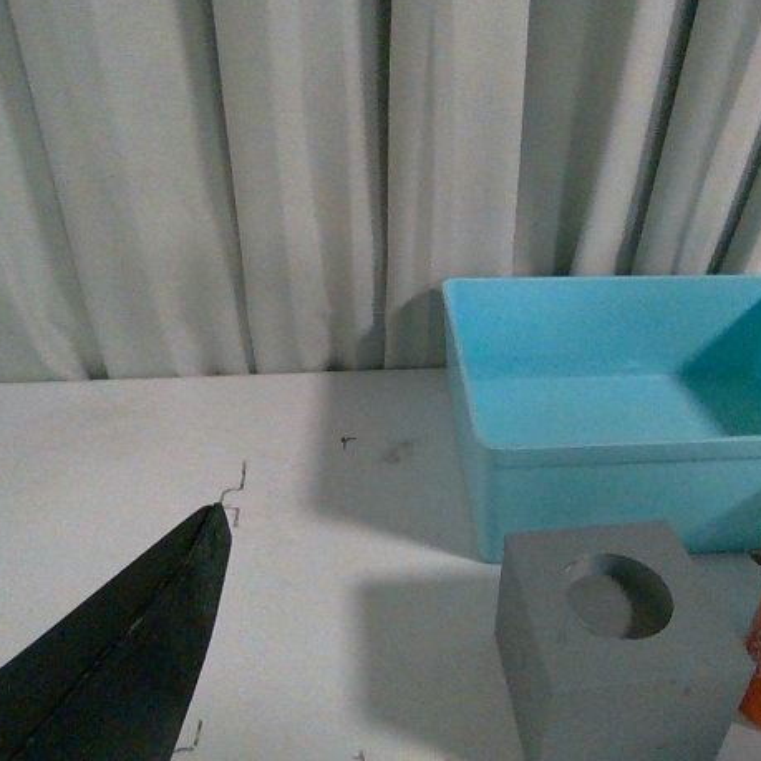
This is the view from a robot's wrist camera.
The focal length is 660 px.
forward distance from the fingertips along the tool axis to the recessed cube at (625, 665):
0.10 metres
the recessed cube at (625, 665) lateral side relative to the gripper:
right
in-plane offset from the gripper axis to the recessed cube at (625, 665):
right by 0.08 metres, then down by 0.18 metres
